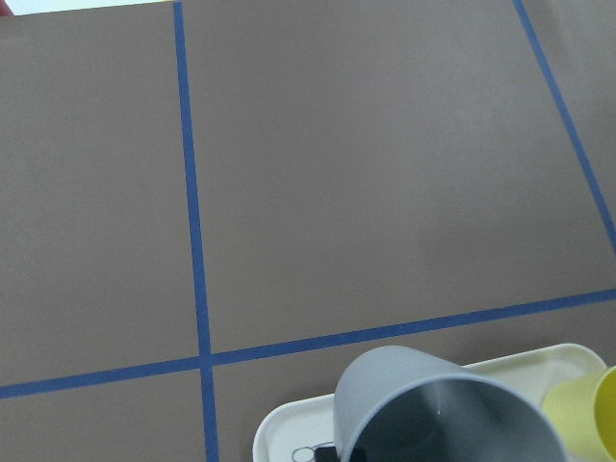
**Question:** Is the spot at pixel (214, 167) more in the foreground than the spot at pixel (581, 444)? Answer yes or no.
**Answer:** No

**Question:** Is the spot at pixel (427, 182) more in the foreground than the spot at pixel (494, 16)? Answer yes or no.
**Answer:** Yes

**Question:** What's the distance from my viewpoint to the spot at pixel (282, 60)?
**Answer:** It's roughly 0.487 m from the lens.

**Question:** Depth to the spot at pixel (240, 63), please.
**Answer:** Approximately 0.482 m.

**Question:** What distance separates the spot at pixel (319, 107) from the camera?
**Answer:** I'd estimate 0.469 m.

